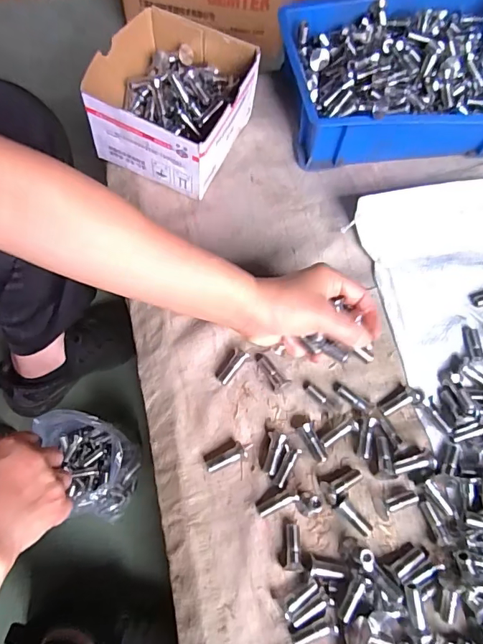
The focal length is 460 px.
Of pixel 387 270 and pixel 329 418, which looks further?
pixel 387 270

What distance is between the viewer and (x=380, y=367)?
43.8 centimetres

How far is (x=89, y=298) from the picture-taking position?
590mm

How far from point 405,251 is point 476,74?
8.22 inches

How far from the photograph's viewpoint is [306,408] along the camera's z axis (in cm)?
41.9

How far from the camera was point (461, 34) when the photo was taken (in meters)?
0.51

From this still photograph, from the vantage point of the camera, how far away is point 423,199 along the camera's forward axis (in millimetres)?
498

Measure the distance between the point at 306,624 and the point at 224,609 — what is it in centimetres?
6.3

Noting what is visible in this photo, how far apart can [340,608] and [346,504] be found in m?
0.08

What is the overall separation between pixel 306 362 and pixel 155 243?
0.19m

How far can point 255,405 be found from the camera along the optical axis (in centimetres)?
41.6

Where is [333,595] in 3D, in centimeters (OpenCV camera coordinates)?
(7.2, 21.4, 35.0)

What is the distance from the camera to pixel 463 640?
0.35 meters

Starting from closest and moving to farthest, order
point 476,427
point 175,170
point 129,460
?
point 476,427 < point 175,170 < point 129,460

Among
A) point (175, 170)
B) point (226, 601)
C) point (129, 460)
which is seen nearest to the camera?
point (226, 601)

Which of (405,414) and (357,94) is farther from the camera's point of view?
(357,94)

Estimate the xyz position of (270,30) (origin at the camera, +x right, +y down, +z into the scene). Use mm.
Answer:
(64, -654, 1050)

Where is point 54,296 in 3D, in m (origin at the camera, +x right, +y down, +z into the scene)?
(-0.210, -0.028, 0.507)

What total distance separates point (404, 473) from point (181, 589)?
21.2 centimetres

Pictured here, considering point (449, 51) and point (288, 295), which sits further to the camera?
point (449, 51)

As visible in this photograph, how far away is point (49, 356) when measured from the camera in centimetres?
62.4

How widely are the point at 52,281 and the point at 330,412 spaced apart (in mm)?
320

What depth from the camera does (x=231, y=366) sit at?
415 millimetres
